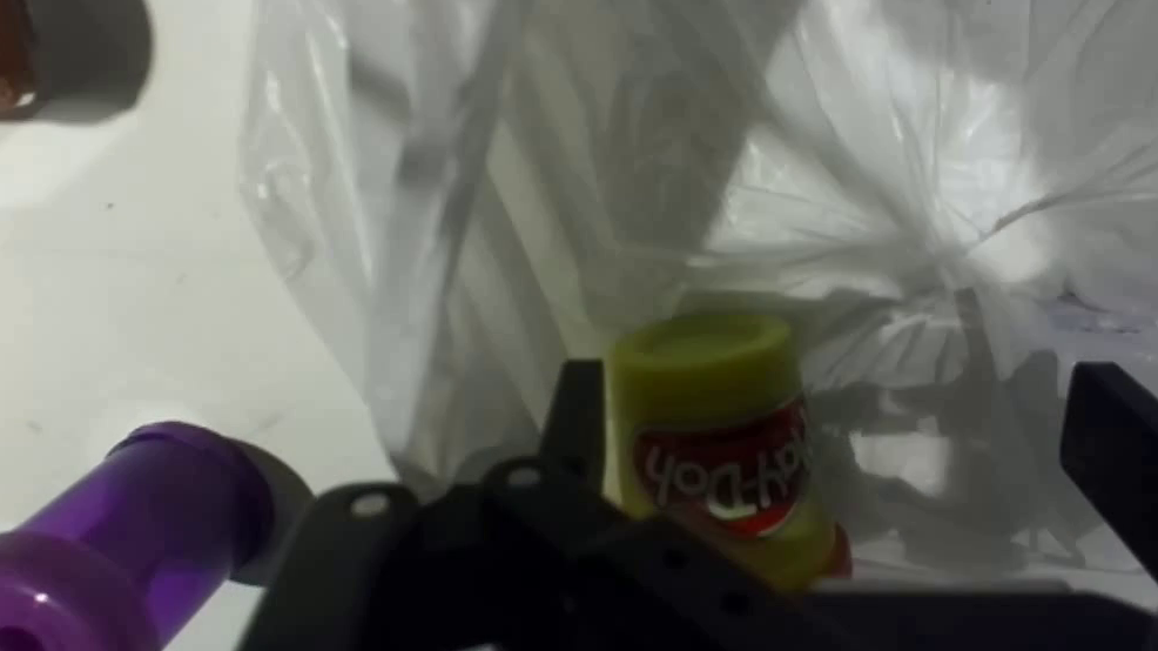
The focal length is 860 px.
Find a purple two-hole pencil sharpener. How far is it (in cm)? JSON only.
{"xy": [79, 589], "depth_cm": 17.5}
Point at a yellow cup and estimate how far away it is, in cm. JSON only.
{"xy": [705, 381], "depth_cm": 16.0}
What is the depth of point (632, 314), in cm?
19.1
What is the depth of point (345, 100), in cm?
18.5
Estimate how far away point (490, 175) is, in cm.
18.6
